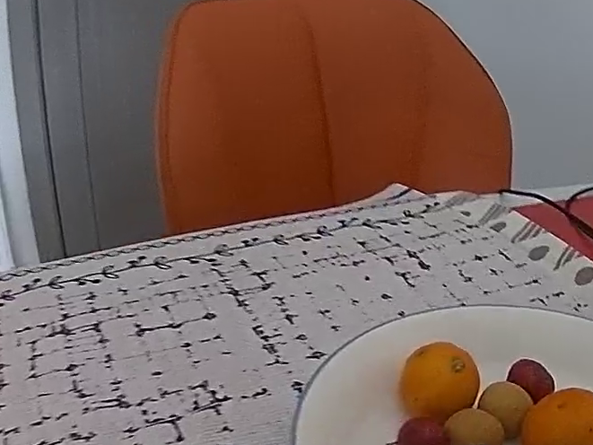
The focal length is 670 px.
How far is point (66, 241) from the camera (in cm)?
162.3
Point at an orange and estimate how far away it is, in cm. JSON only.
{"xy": [440, 381], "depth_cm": 30.1}
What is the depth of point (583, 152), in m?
1.107
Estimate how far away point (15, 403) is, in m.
0.317
